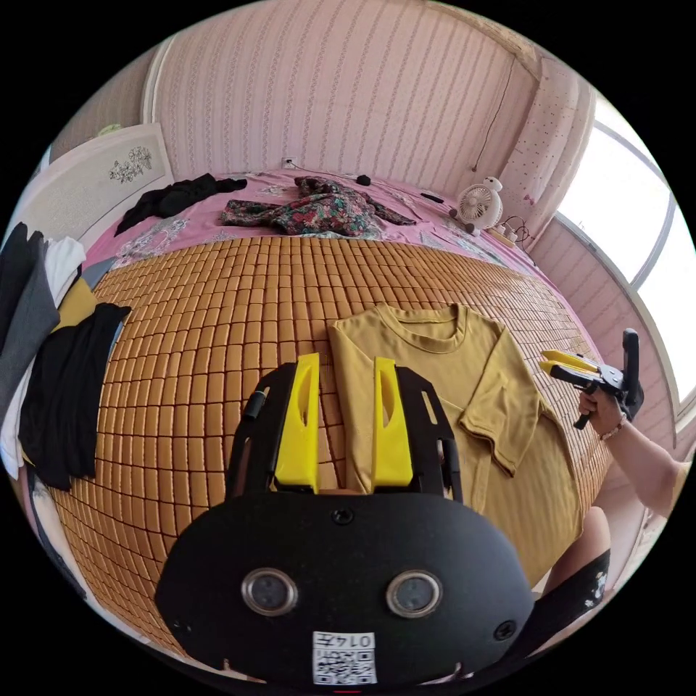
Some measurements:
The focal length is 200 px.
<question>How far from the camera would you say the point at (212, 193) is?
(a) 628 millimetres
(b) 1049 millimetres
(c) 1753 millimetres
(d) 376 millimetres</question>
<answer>a</answer>
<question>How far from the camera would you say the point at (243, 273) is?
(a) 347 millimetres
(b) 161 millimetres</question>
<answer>a</answer>
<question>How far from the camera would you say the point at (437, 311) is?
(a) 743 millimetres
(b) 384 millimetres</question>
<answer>b</answer>
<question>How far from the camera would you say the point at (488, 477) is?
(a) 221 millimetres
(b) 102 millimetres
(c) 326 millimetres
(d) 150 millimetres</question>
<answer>a</answer>
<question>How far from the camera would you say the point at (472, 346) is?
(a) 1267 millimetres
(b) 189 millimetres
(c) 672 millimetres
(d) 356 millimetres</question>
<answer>d</answer>
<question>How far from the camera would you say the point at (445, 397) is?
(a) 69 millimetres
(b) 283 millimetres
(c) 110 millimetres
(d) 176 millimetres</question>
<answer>b</answer>
